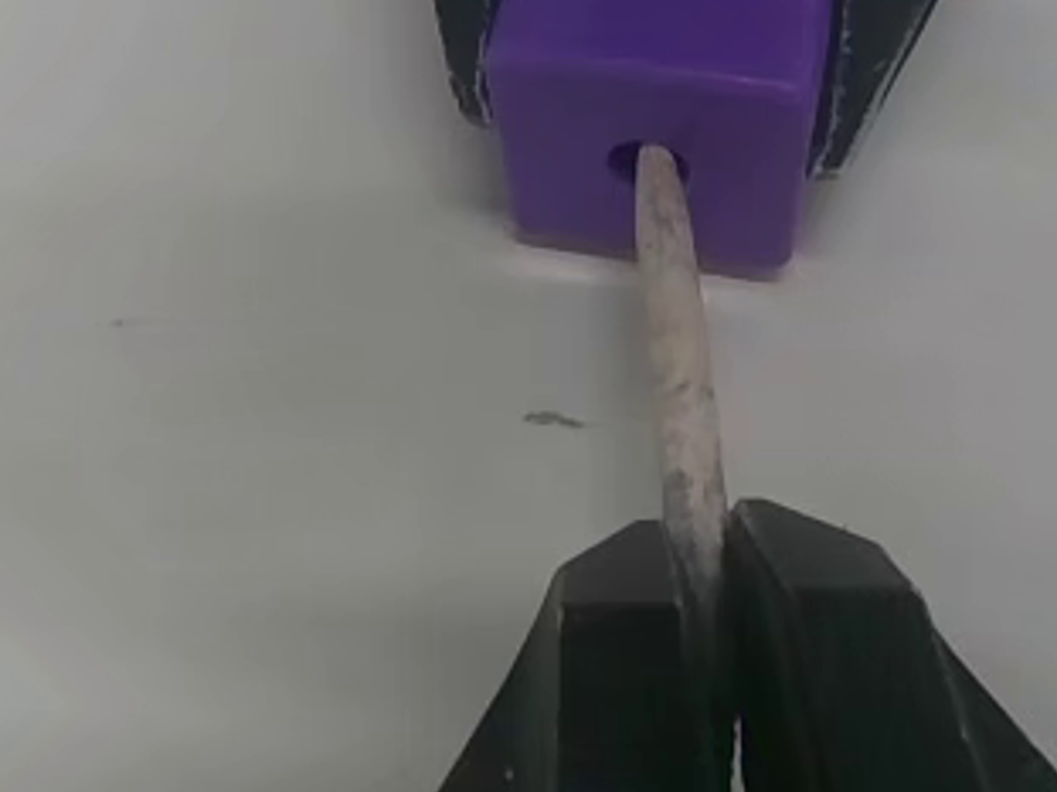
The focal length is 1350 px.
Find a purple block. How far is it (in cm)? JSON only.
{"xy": [664, 15], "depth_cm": 11.3}
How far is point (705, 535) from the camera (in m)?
0.104
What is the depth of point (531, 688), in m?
0.074
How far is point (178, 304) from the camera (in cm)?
14.1
